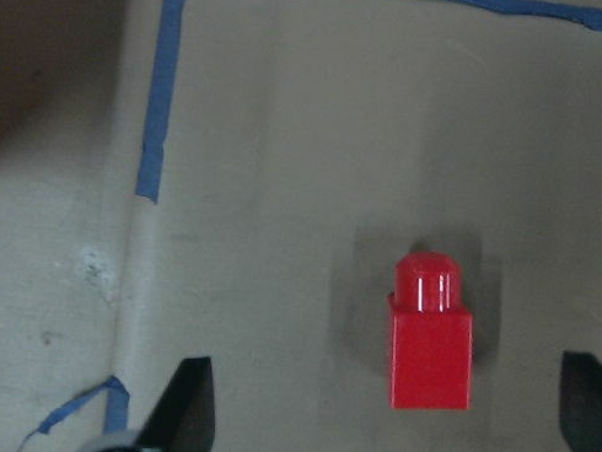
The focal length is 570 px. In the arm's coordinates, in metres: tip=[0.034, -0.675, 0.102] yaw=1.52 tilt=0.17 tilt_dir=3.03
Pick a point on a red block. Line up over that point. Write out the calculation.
Red block: pixel (430, 358)
Going straight down, the gripper lands at: (367, 306)
Error right in the image: about 0.023 m
Error up in the image: about -0.015 m
Image right, in the arm's axes = (cos(yaw), sin(yaw)) = (cos(1.52), sin(1.52)) = (0.051, 0.999)
Image up, in the arm's axes = (-sin(yaw), cos(yaw)) = (-0.999, 0.051)
Move = error right * image right + error up * image up = 0.023 * (0.051, 0.999) + (-0.015) * (-0.999, 0.051) = (0.016, 0.022) m
Target = tip + move = (0.034, -0.675) + (0.016, 0.022) = (0.050, -0.653) m
Distance to move = sqrt(0.016^2 + 0.022^2) = 0.027 m
Lined up before moving (within 0.02 m)? 0.027 >= 0.02, so no
